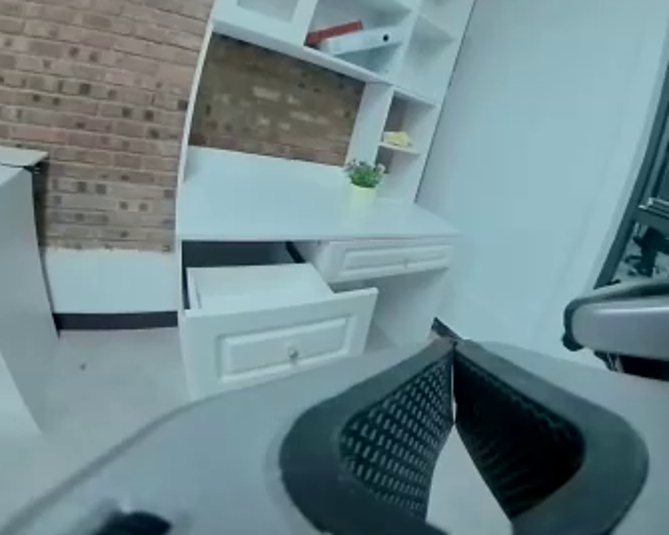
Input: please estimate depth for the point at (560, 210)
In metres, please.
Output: 1.01 m.
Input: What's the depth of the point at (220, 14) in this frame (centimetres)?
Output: 73 cm.
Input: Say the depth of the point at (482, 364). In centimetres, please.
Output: 8 cm.
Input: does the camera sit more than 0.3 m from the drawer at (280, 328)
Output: Yes.
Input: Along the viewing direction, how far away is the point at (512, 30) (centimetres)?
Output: 104 cm.
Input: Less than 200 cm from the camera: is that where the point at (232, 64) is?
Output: Yes.
